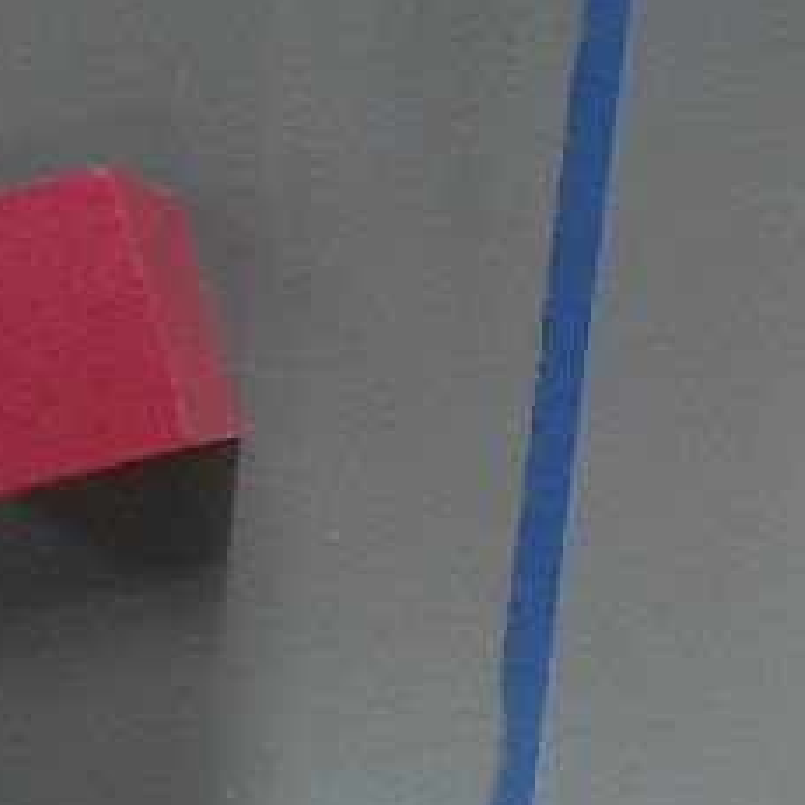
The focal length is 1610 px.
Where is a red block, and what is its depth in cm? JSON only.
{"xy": [29, 320], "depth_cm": 27.6}
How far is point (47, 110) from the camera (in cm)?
32.5
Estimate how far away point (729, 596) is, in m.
0.345
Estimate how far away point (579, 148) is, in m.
0.334
